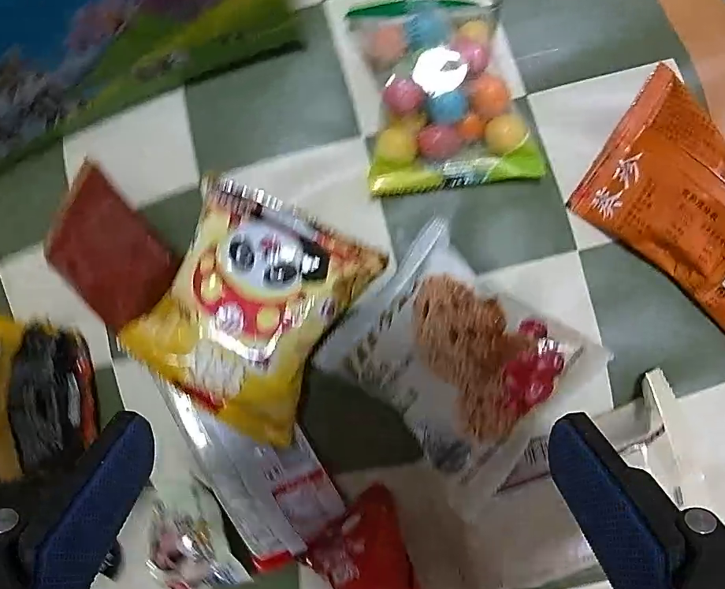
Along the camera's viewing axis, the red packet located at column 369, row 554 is 0.202 m out.
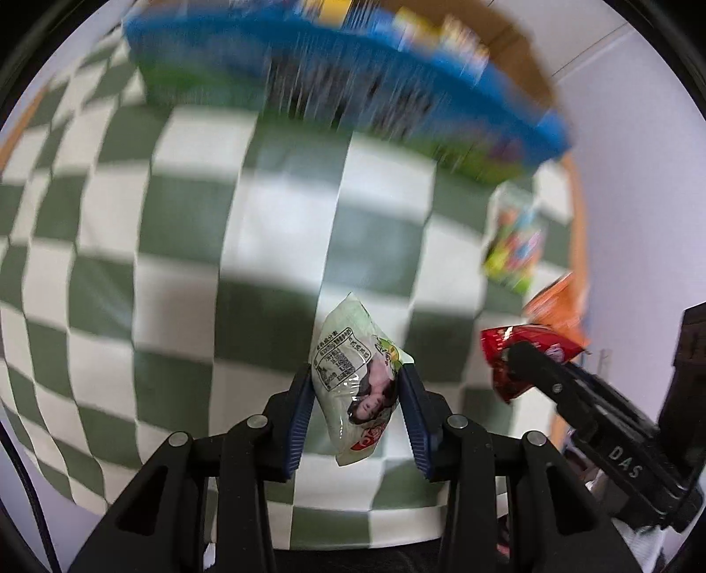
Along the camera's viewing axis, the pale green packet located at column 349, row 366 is 0.105 m out.
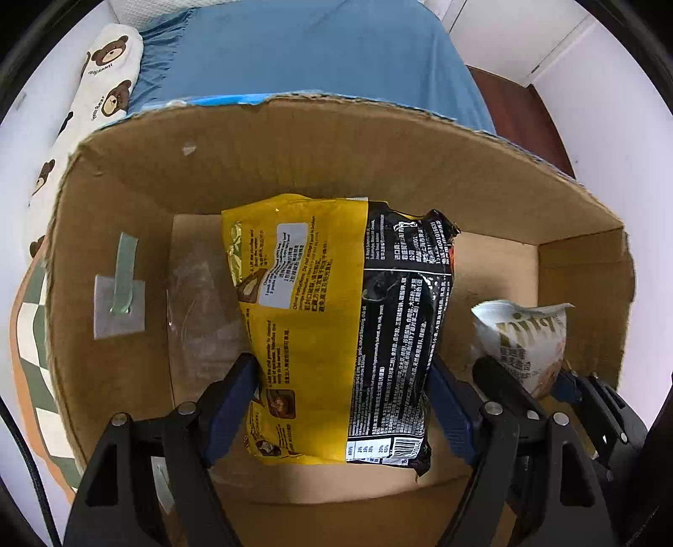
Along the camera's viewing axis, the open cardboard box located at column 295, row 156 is 0.103 m out.
